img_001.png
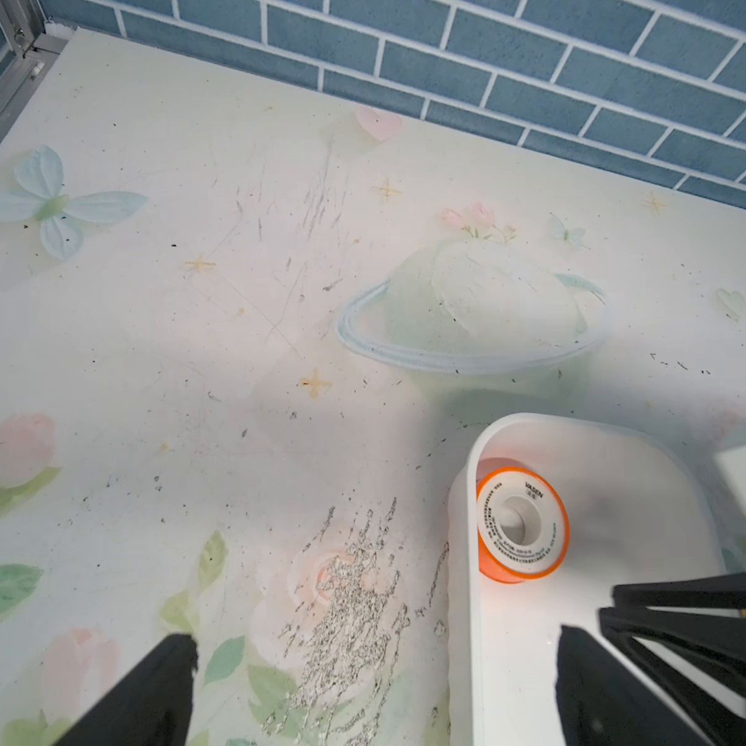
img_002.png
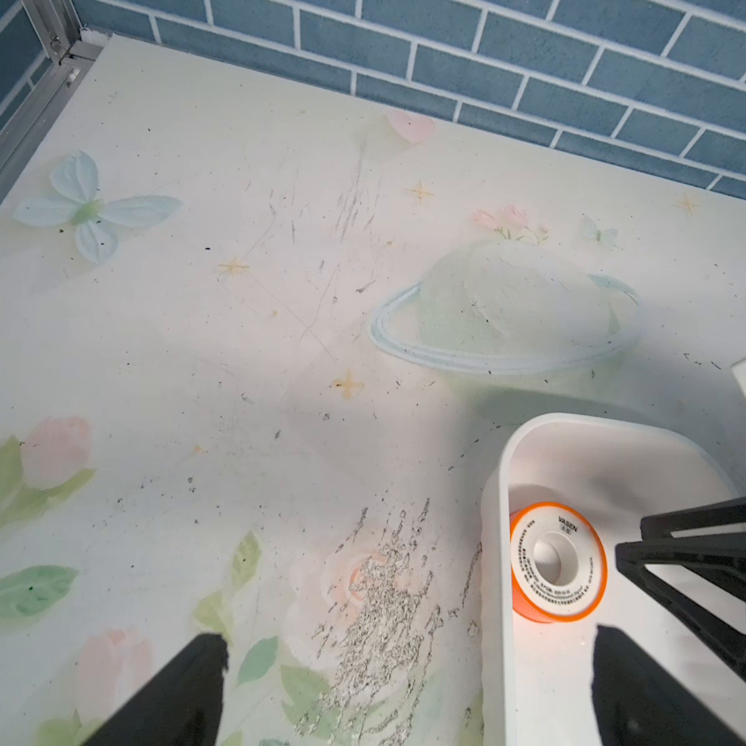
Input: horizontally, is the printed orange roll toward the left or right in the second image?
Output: Right.
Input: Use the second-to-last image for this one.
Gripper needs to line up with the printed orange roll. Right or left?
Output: Right.
